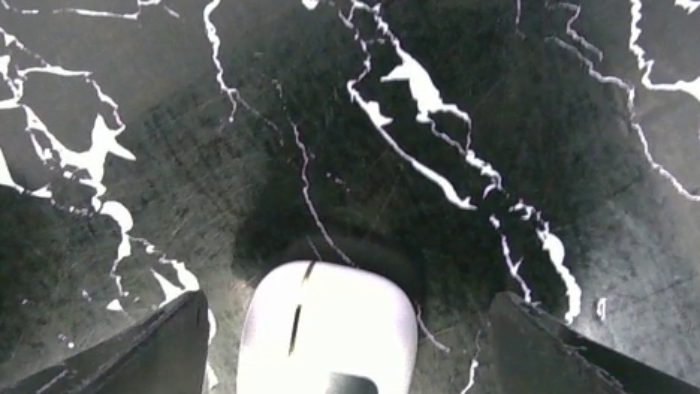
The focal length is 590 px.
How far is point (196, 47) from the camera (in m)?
0.149
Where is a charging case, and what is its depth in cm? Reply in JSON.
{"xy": [320, 367], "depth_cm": 14.2}
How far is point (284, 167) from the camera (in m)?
0.154
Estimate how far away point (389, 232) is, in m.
0.155
